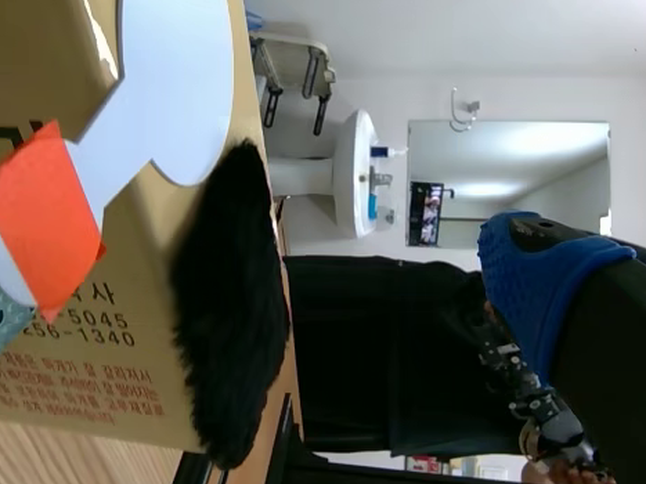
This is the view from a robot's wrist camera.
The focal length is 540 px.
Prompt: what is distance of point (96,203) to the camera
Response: 10 cm.

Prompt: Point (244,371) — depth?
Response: 18 cm.

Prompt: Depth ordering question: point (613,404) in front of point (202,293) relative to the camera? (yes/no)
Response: Yes.

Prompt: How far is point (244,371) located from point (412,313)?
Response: 83 cm.

